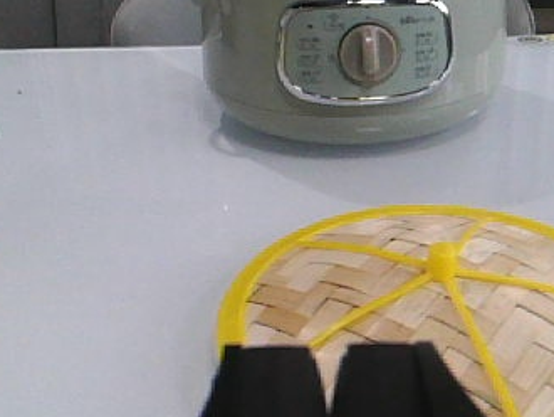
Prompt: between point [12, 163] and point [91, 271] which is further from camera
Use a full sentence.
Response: Between point [12, 163] and point [91, 271], the more distant from the lens is point [12, 163].

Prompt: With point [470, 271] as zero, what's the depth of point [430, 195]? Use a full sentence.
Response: Point [430, 195] sits deeper in the scene than point [470, 271], by 15.9 centimetres.

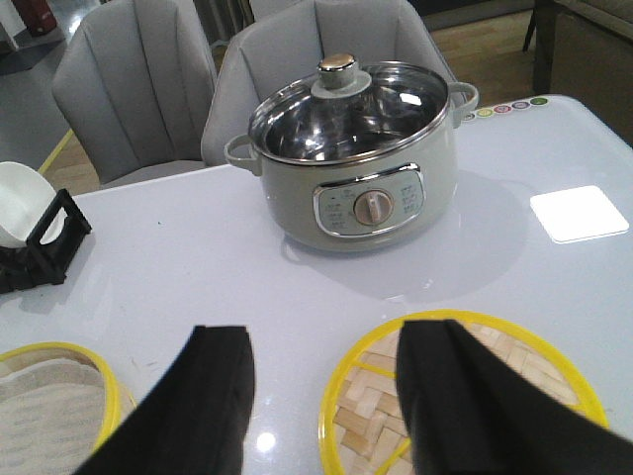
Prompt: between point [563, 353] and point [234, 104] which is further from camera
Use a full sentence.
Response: Between point [563, 353] and point [234, 104], the more distant from the lens is point [234, 104].

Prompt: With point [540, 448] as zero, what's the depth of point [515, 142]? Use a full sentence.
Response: Point [515, 142] sits deeper in the scene than point [540, 448], by 64.1 centimetres.

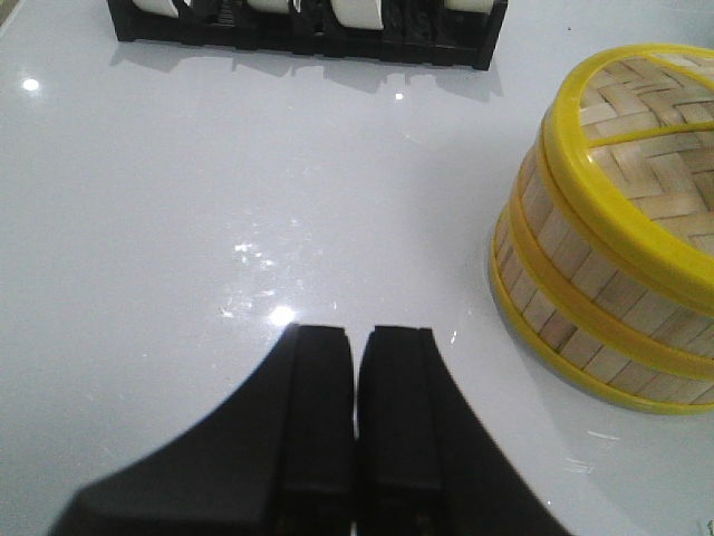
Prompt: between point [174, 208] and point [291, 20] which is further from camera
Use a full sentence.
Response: Between point [174, 208] and point [291, 20], the more distant from the lens is point [291, 20].

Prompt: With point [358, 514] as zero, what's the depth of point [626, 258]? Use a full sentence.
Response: Point [626, 258] sits deeper in the scene than point [358, 514], by 21.4 centimetres.

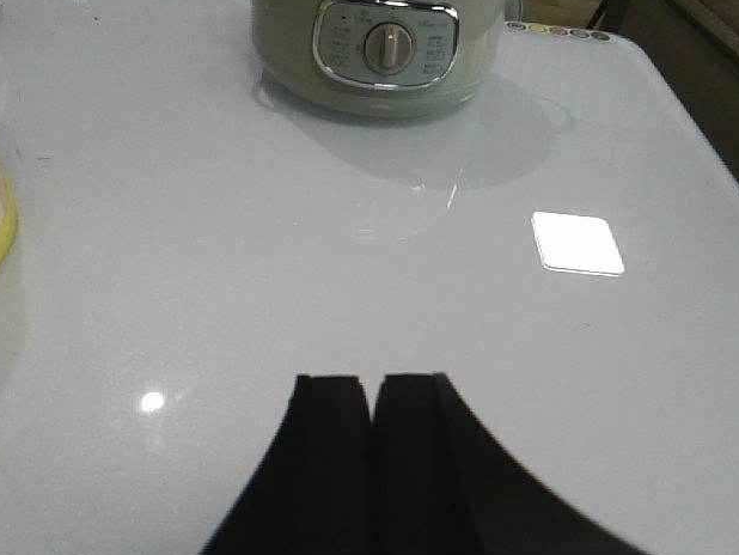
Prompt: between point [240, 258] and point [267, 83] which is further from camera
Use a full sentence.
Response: Between point [240, 258] and point [267, 83], the more distant from the lens is point [267, 83].

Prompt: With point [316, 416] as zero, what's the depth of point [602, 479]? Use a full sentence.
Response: Point [602, 479] sits deeper in the scene than point [316, 416], by 23.0 centimetres.

